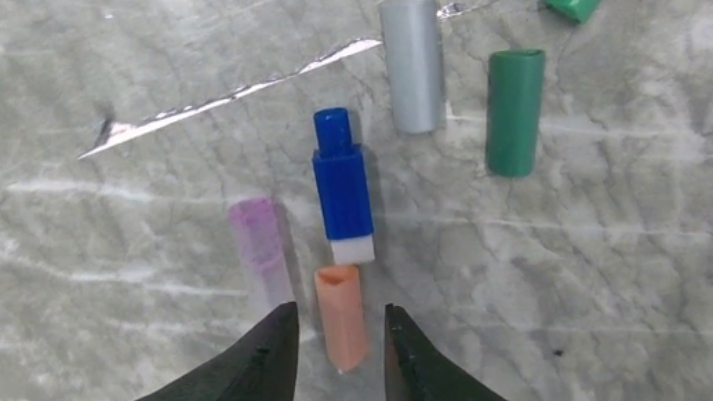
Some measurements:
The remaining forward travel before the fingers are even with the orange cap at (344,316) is 6 millimetres.
